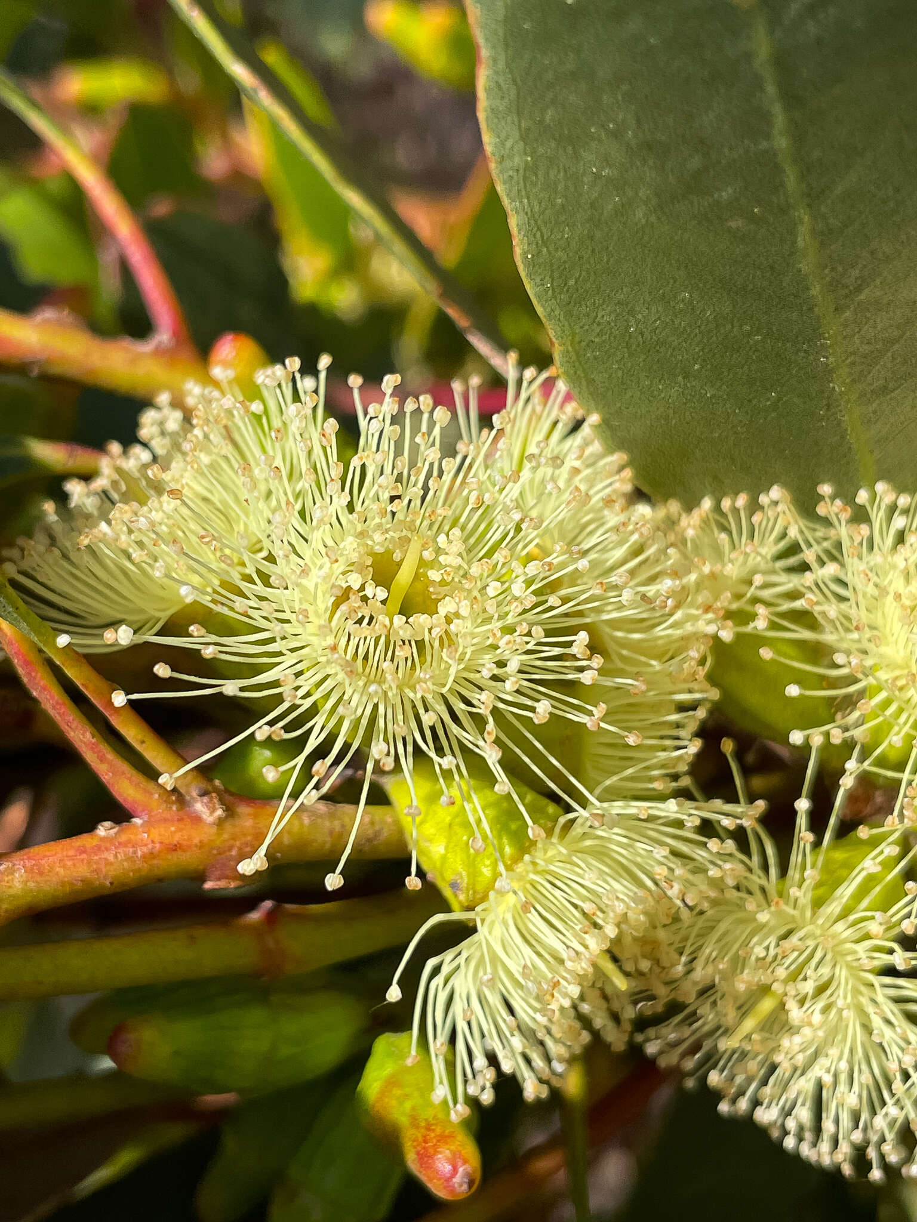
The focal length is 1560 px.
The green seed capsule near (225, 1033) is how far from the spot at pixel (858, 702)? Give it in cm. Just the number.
4.8
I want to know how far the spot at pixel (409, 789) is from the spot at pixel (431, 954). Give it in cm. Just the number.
1.3
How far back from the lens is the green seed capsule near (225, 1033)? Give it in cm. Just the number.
10.0
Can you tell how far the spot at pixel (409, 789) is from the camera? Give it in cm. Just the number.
10.2
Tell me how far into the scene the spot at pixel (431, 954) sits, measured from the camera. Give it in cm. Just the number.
10.7
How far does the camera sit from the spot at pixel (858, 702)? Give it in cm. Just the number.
10.8
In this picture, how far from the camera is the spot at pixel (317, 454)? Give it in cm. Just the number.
10.4
